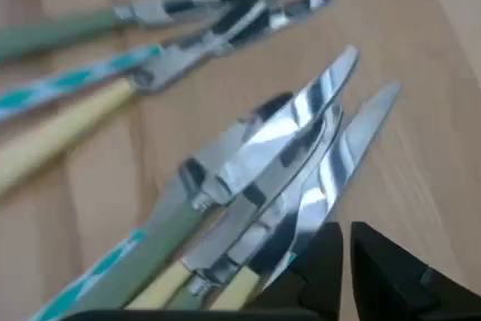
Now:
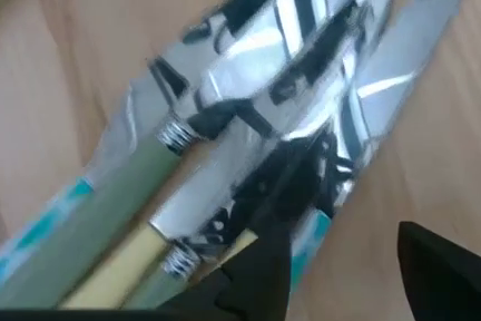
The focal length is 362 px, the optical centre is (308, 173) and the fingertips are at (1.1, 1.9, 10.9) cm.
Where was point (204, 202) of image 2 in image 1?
[219, 245]
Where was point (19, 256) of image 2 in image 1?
[93, 279]
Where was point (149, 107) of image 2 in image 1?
[188, 184]
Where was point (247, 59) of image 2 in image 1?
[251, 156]
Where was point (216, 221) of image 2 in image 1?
[225, 259]
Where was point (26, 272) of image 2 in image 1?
[97, 289]
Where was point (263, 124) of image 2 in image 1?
[259, 196]
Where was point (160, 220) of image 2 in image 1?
[188, 257]
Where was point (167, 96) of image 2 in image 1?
[200, 179]
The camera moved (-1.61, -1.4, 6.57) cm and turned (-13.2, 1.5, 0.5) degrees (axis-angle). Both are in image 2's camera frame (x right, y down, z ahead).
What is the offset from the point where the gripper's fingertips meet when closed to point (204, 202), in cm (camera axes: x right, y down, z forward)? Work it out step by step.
In image 1: (219, 245)
Lens distortion: small
Without the rotation = (219, 245) rotated by (13.2, -1.5, -0.5) degrees = (211, 162)
Disparity in y = 162 − 202 = -40 px
Pixels from centre = 162 − 173 = -11 px
Depth = (focal length × move down − pixels from centre × move ahead) ÷ disparity = (362 × (-1.4) − (-11) × 6.57) ÷ (-40) = (-506.8 − (-72.27)) ÷ (-40) = -434.53 ÷ (-40) = 10.9 cm
Right of the camera = (x − centre x) × depth ÷ focal length = (204 − 308) × 10.9 ÷ 362 = -3.1 cm
Down from the camera = (y − centre y) × depth ÷ focal length = (202 − 173) × 10.9 ÷ 362 = 0.9 cm
From the fingertips = (right, down, depth) − fingertips = (-3.1, 0.9, 10.9) − (1.1, 1.9, 10.9) = (-4.2, -1.0, 0.0) cm
Would the fingertips close on that exact spot? maybe
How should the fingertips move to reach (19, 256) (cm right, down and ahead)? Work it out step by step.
In image 1: (93, 279)
Lens distortion: small
Without the rotation = (93, 279) rotated by (13.2, -1.5, -0.5) degrees = (89, 196)
Disparity in x = 89 − 19 = 70 px
Pixels from centre = 89 − 308 = -219 px
Depth = (focal length × move right − pixels from centre × move ahead) ÷ disparity = (362 × (-1.61) − (-219) × 6.57) ÷ 70 = (-582.82 − (-1438.83)) ÷ 70 = 856.01 ÷ 70 = 12.2 cm
Right of the camera ≈ -9.9 cm
Down from the camera ≈ 2.8 cm
From the fingertips = (right, down, depth) − fingertips = (-9.9, 2.8, 12.2) − (1.1, 1.9, 10.9) = (-11.0, 0.9, 1.3) cm
Would the fingertips close on that exact spot? no
